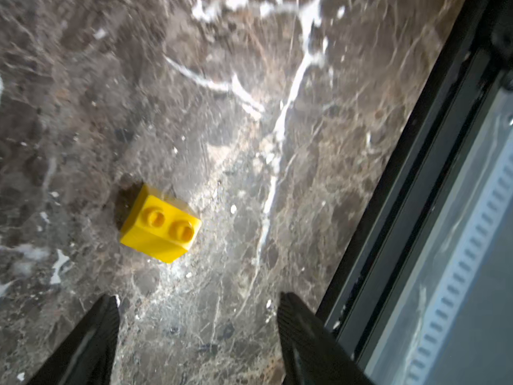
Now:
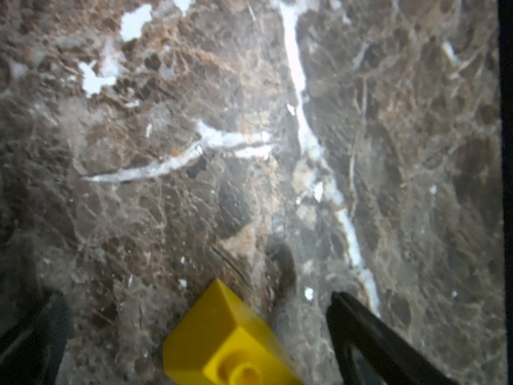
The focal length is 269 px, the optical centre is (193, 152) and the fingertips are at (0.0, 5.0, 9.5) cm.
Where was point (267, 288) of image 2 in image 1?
[214, 189]
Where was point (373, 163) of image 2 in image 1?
[303, 165]
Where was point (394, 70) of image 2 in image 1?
[338, 127]
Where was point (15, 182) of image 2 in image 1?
[128, 27]
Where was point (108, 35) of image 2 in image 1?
out of view
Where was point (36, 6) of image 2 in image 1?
out of view
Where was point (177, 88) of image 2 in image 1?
[235, 49]
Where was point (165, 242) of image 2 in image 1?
[180, 121]
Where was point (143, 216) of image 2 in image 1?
[178, 98]
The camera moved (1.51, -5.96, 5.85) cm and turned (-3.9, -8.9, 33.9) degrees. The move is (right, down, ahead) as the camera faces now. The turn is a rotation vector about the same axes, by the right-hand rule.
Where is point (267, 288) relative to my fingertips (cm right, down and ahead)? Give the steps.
Match in image 1: (214, 189)
Lens distortion: small
Without the rotation = (214, 189) rotated by (3.9, 8.9, -33.9) degrees = (267, 142)
Disparity in y = 142 - 288 = -146 px
Pixels from centre = 142 - 152 = -10 px
Depth = (focal length · move down - pixels from centre · move ahead) / disparity = (269 · (-5.96) - (-10) · 5.85) / (-146) = (-1603.24 - (-58.5)) / (-146) = -1544.74 / (-146) = 10.6 cm
Right of the camera ≈ 2.9 cm
Down from the camera ≈ 5.0 cm
From the fingertips = (right, down, depth) - fingertips = (2.9, 5.0, 10.6) - (0.0, 5.0, 9.5) = (2.9, 0.0, 1.1) cm
Would closing now pinch that exact spot? maybe
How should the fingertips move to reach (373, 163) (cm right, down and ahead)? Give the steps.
Match in image 1: (303, 165)
Lens distortion: small
Without the rotation = (303, 165) rotated by (3.9, 8.9, -33.9) degrees = (336, 66)
Disparity in y = 66 - 163 = -97 px
Pixels from centre = 66 - 152 = -86 px
Depth = (focal length · move down - pixels from centre · move ahead) / disparity = (269 · (-5.96) - (-86) · 5.85) / (-97) = (-1603.24 - (-503.1)) / (-97) = -1100.14 / (-97) = 11.3 cm
Right of the camera = (x - centre x) · depth / focal length = (373 - 193) · 11.3 / 269 = 7.6 cm
Down from the camera = (y - centre y) · depth / focal length = (163 - 152) · 11.3 / 269 = 0.5 cm
From the fingertips = (right, down, depth) - fingertips = (7.6, 0.5, 11.3) - (0.0, 5.0, 9.5) = (7.6, -4.5, 1.8) cm
Would closing now pinch that exact spot? no
